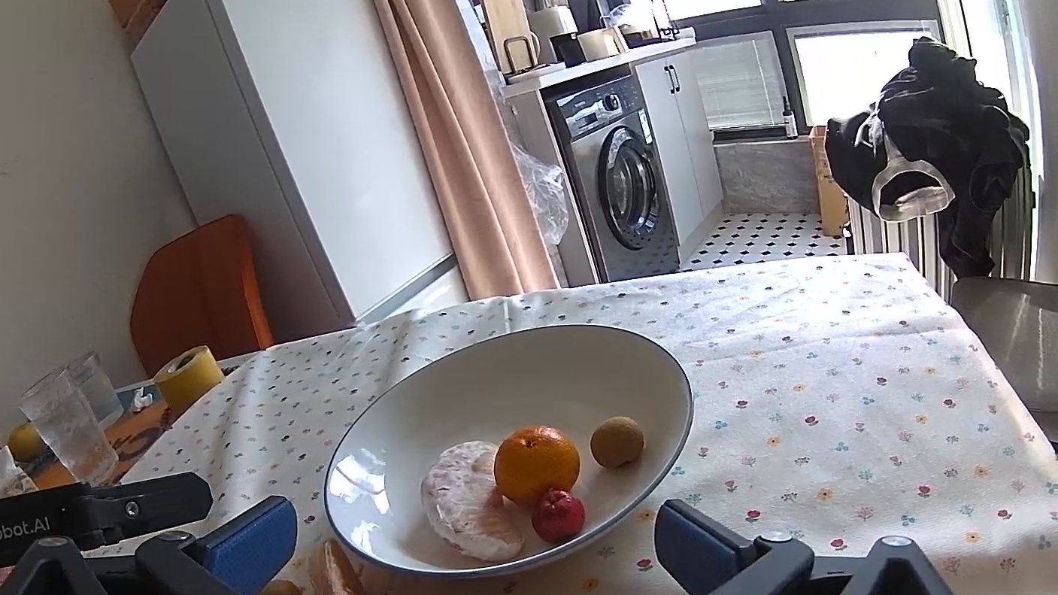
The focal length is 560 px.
(1) Find the distance between the brown round fruit located at column 616, row 442 and the camera.
Solution: 27.7 cm
(2) Estimate the brown round fruit located at column 616, row 442's real width, not how big it looks in the image.
Solution: 2.8 cm
(3) What depth does the camera see the washing machine located at column 600, row 119 at?
Solution: 169.1 cm
(4) How much distance separates the camera from the white bowl located at column 567, row 377?
Solution: 35.5 cm
